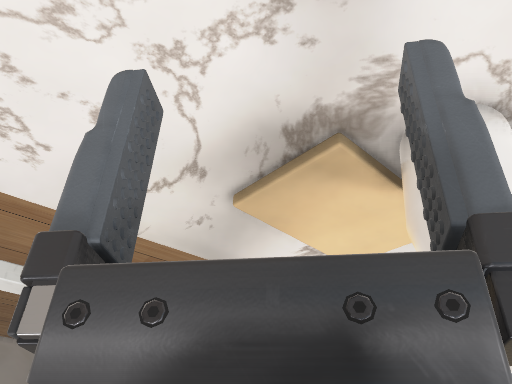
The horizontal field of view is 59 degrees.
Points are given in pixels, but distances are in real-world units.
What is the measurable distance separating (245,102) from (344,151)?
0.351ft

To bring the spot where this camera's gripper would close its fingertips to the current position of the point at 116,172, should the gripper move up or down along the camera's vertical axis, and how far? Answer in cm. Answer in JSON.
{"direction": "down", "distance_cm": 2.7}

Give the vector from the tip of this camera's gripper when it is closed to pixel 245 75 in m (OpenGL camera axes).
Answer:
(-0.014, 0.068, -0.257)

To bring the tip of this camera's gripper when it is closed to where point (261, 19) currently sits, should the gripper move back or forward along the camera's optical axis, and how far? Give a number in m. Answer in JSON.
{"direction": "forward", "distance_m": 0.212}

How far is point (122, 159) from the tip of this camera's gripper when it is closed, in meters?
0.048

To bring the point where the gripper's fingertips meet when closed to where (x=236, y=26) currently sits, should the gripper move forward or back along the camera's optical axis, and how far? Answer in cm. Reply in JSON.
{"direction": "forward", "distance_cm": 21.8}

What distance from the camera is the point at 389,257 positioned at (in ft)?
0.228

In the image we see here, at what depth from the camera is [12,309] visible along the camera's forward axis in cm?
368.5

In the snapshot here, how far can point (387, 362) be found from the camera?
61 millimetres

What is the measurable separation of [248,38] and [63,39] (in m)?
0.149

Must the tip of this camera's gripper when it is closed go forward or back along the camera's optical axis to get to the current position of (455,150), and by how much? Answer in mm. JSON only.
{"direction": "back", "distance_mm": 35}

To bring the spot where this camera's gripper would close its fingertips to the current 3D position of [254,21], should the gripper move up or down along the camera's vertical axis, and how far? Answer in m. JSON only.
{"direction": "up", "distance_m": 0.098}

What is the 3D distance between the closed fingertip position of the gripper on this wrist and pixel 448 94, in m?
0.047

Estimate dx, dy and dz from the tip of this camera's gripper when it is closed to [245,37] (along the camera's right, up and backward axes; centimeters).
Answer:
(-1.3, 9.0, -22.6)

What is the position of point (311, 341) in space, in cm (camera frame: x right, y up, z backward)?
(0.8, -2.1, -6.4)

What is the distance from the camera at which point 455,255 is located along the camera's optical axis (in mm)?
68

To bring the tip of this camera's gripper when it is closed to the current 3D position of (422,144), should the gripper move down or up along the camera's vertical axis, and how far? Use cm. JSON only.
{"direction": "down", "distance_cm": 2.1}

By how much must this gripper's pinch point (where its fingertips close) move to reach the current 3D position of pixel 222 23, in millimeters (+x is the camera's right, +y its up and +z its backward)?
(-31, 97, -216)

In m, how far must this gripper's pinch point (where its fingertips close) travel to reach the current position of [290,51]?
0.250

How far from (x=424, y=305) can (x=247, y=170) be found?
17.04 inches
